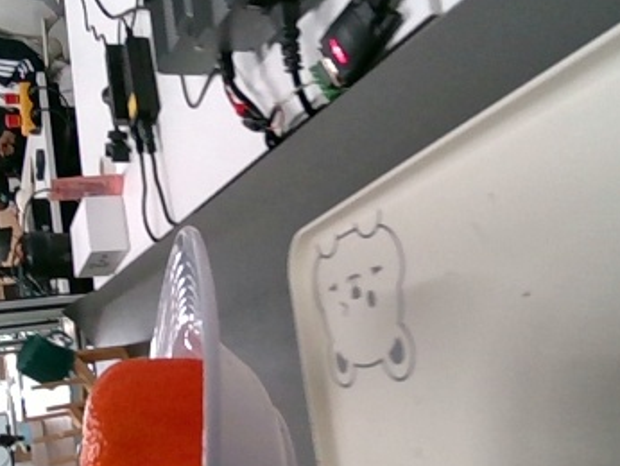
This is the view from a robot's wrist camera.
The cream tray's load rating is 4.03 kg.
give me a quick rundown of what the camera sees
The view is turned sideways, with a cream tray on a dark grey surface and an orange-red pad beside clear and white plastic at the near edge. Beyond that is a white tabletop with black adapters, cables and a white box. The background is a cluttered room with wooden furniture and something dark green.

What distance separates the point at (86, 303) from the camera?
It's 138.6 cm away.

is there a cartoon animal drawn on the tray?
Yes, there's a simple cartoon animal outlined in grey near one corner.

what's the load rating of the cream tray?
4.03 kg

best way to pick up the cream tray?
Grip the raised rim and keep it level.

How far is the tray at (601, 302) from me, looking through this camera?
I'd estimate 28.1 cm.

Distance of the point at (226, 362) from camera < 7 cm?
no

